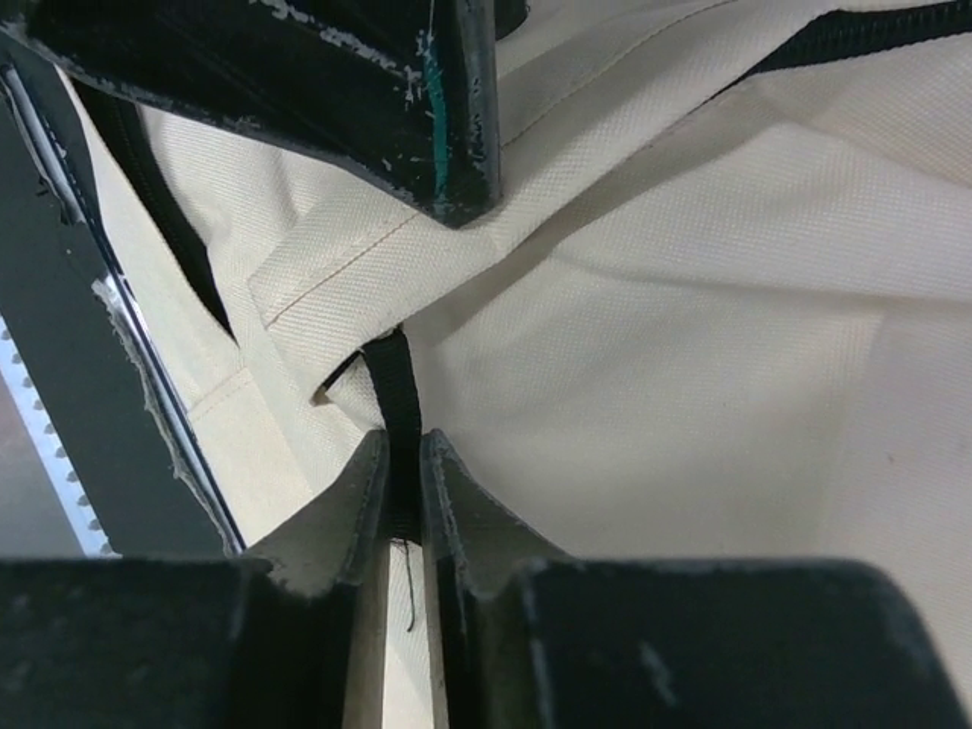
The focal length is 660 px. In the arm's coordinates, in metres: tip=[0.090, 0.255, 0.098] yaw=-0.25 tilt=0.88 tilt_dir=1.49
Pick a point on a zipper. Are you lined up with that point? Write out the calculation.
Zipper: pixel (848, 34)
Spot straight below the gripper: (405, 440)
Offset right in the image: about 0.095 m
Offset up in the image: about 0.088 m
Image right, in the arm's axes = (cos(yaw), sin(yaw)) = (cos(-0.25), sin(-0.25)) = (0.969, -0.247)
Image up, in the arm's axes = (-sin(yaw), cos(yaw)) = (0.247, 0.969)
Move = offset right * image right + offset up * image up = 0.095 * (0.969, -0.247) + 0.088 * (0.247, 0.969) = (0.114, 0.062) m
Goal = tip + move = (0.090, 0.255) + (0.114, 0.062) = (0.204, 0.317) m
Length of the move = sqrt(0.114^2 + 0.062^2) = 0.130 m
Lined up (within 0.02 m)? 0.130 >= 0.02, so no
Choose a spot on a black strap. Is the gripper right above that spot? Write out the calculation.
Black strap: pixel (386, 353)
Spot straight below the gripper: (405, 440)
Offset right in the image: about -0.003 m
Offset up in the image: about 0.020 m
Image right, in the arm's axes = (cos(yaw), sin(yaw)) = (cos(-0.25), sin(-0.25)) = (0.969, -0.247)
Image up, in the arm's axes = (-sin(yaw), cos(yaw)) = (0.247, 0.969)
Move = offset right * image right + offset up * image up = -0.003 * (0.969, -0.247) + 0.020 * (0.247, 0.969) = (0.002, 0.020) m
Goal = tip + move = (0.090, 0.255) + (0.002, 0.020) = (0.092, 0.275) m
Length of the move = sqrt(0.002^2 + 0.020^2) = 0.02010 m
Lined up (within 0.02 m)? 0.02010 >= 0.02, so no
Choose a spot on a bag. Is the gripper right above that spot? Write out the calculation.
Bag: pixel (731, 333)
Spot straight below the gripper: (405, 440)
Offset right in the image: about 0.075 m
Offset up in the image: about 0.024 m
Image right, in the arm's axes = (cos(yaw), sin(yaw)) = (cos(-0.25), sin(-0.25)) = (0.969, -0.247)
Image up, in the arm's axes = (-sin(yaw), cos(yaw)) = (0.247, 0.969)
Move = offset right * image right + offset up * image up = 0.075 * (0.969, -0.247) + 0.024 * (0.247, 0.969) = (0.079, 0.005) m
Goal = tip + move = (0.090, 0.255) + (0.079, 0.005) = (0.169, 0.260) m
Length of the move = sqrt(0.079^2 + 0.005^2) = 0.079 m
Lined up (within 0.02 m)? 0.079 >= 0.02, so no
